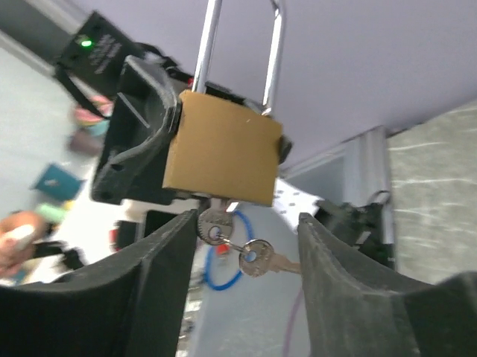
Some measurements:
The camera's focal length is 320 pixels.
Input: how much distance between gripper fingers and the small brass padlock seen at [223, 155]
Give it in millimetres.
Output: Around 31 millimetres.
